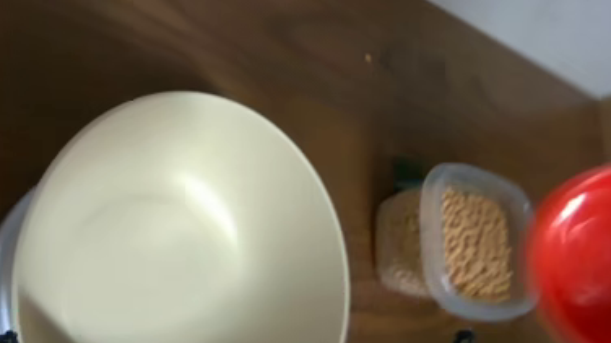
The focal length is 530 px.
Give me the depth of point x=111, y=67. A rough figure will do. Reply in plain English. 0.32m, roughly.
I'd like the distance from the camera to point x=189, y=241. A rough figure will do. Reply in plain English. Depth: 0.29m.
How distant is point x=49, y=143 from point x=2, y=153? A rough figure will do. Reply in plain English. It's about 0.03m.
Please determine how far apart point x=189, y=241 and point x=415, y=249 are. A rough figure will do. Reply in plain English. Roughly 0.19m.
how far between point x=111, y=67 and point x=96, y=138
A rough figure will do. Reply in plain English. Close to 0.12m.
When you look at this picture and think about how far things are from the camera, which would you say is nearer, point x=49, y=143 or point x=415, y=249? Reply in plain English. Point x=49, y=143, by the look of it.
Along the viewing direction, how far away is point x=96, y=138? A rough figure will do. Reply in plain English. I'd estimate 0.22m.
